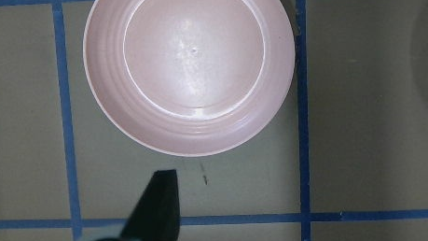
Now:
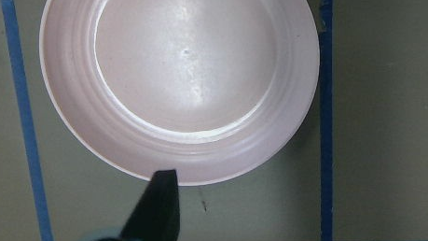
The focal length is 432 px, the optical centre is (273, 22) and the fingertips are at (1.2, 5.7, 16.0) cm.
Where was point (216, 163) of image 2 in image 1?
[215, 139]
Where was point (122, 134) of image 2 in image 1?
[142, 117]
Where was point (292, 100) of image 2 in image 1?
[275, 88]
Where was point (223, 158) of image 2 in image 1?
[221, 135]
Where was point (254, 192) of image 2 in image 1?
[245, 166]
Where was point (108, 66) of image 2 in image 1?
[133, 62]
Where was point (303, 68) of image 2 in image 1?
[283, 62]
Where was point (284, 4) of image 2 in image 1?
[268, 12]
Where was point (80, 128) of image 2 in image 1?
[111, 110]
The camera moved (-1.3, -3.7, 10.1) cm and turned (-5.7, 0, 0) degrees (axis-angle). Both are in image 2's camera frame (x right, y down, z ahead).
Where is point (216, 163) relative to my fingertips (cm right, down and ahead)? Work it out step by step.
Same point in image 1: (215, 139)
Lens distortion: small
With the camera's turn undone = (215, 139) rotated by (5.7, 0, 0) degrees = (216, 94)
Shift in y = 94 - 163 = -69 px
Pixels from centre = 94 - 22 = 72 px
Depth = (focal length × move down - pixels from centre × move ahead) / shift = (432 × (-3.7) - 72 × 10.1) / (-69) = (-1598.4 - 727.2) / (-69) = -2325.6 / (-69) = 33.7 cm
Right of the camera = (x - centre x) × depth / focal length = (216 - 273) × 33.7 / 432 = -4.4 cm
Down from the camera = (y - centre y) × depth / focal length = (163 - 22) × 33.7 / 432 = 11.0 cm
Offset = (right, down, depth) - fingertips = (-4.4, 11.0, 33.7) - (1.2, 5.7, 16.0) = (-5.6, 5.3, 17.7) cm
Would the fingertips close on that exact spot? no
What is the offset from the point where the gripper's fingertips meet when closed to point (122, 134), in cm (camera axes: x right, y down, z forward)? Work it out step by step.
Same point in image 1: (142, 117)
Lens distortion: small
With the camera's turn undone = (142, 117) rotated by (5.7, 0, 0) degrees = (144, 73)
Shift in y = 73 - 134 = -61 px
Pixels from centre = 73 - 22 = 51 px
Depth = (focal length × move down - pixels from centre × move ahead) / shift = (432 × (-3.7) - 51 × 10.1) / (-61) = (-1598.4 - 515.1) / (-61) = -2113.5 / (-61) = 34.6 cm
Right of the camera = (x - centre x) × depth / focal length = (122 - 273) × 34.6 / 432 = -12.1 cm
Down from the camera = (y - centre y) × depth / focal length = (134 - 22) × 34.6 / 432 = 9.0 cm
Offset = (right, down, depth) - fingertips = (-12.1, 9.0, 34.6) - (1.2, 5.7, 16.0) = (-13.3, 3.3, 18.6) cm
Would the fingertips close on that exact spot? no
